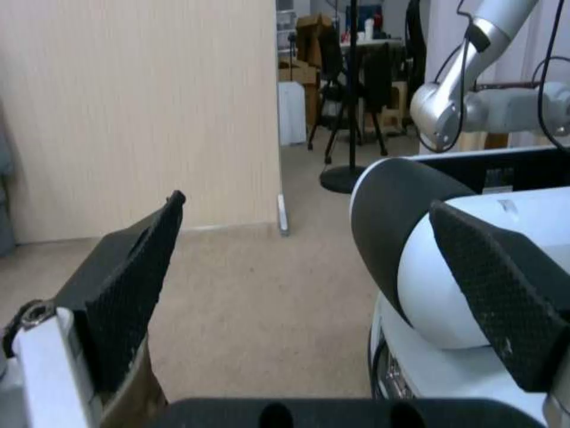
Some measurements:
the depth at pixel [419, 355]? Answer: It's 420mm away.
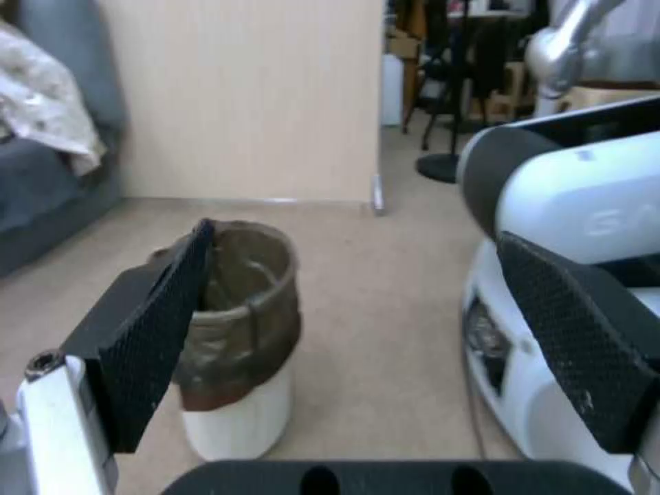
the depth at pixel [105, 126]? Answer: It's 1354mm away.
